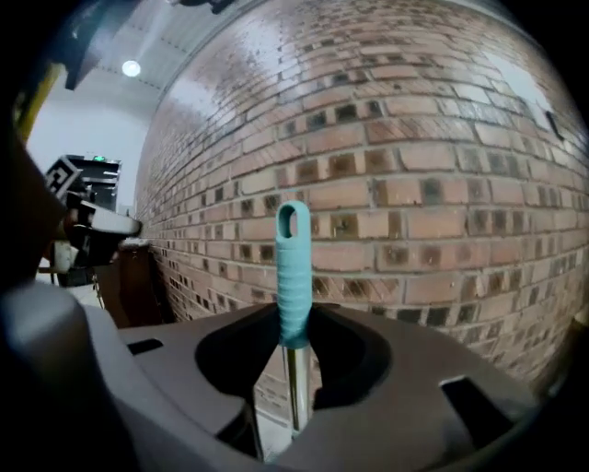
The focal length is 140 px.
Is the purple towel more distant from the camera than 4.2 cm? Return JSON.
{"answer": null}
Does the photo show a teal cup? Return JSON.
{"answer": false}
